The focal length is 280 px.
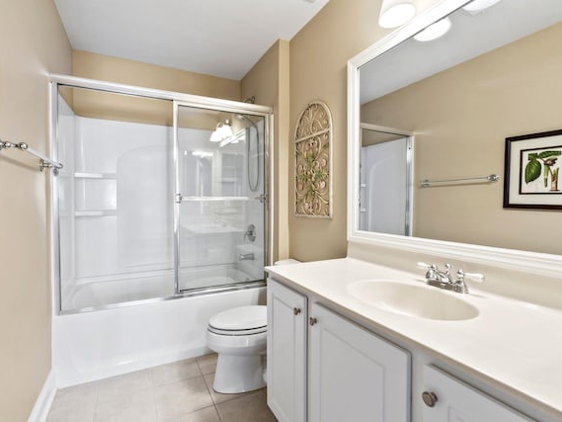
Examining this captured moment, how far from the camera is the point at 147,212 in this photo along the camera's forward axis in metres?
2.84

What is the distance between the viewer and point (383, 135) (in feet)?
4.97

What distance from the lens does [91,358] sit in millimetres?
1857

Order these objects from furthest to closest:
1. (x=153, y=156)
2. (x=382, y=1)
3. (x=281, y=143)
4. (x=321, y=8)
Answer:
(x=153, y=156) > (x=281, y=143) > (x=321, y=8) > (x=382, y=1)

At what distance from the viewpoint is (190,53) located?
258cm

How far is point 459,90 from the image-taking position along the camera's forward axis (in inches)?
45.7

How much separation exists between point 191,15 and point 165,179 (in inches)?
58.8

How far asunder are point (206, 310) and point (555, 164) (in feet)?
7.15

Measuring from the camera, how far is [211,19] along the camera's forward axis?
209 cm

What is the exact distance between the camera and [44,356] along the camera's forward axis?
1603mm

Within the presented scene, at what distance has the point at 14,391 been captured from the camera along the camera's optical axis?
1.16m

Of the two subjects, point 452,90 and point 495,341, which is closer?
point 495,341

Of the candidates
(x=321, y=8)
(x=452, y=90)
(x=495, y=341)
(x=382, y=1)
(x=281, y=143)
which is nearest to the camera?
(x=495, y=341)

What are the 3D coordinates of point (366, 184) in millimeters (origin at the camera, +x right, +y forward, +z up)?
(491, 1621, 153)

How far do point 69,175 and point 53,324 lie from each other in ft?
4.01

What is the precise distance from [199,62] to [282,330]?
2.62 m

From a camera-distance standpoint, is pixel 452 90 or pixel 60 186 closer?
pixel 452 90

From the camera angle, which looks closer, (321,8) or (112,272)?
(321,8)

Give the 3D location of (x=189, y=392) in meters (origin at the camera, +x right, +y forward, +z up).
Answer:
(-0.58, 1.74, -1.14)

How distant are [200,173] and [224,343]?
1.50 meters

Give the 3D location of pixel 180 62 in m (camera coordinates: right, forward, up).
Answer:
(-1.00, 2.74, 1.47)

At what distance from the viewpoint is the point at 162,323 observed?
2.08 metres

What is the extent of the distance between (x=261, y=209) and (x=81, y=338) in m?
1.63
